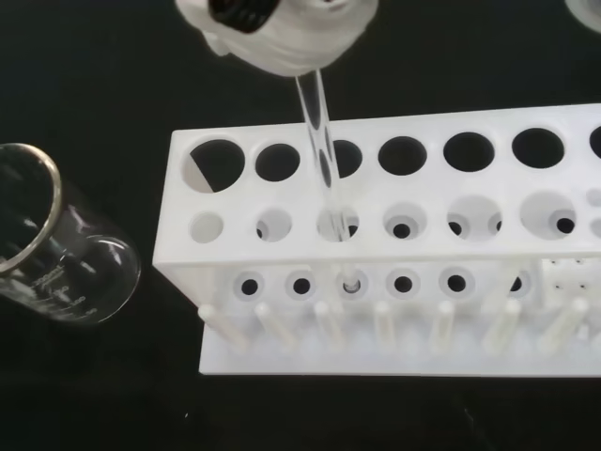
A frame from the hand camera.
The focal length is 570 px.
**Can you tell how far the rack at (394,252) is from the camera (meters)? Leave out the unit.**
0.238

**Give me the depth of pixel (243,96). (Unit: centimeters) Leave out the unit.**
39.7

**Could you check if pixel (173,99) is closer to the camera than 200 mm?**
No.

